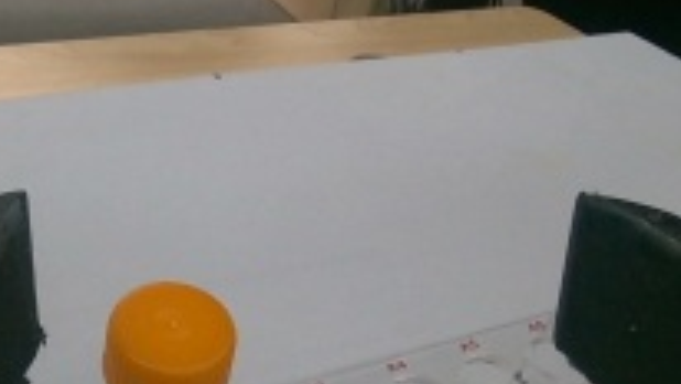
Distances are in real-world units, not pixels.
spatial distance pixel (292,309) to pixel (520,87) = 29.8 centimeters
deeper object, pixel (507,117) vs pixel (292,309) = pixel (507,117)
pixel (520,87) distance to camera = 52.8 centimeters
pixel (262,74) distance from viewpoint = 45.7 centimeters
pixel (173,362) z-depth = 10.6 centimeters
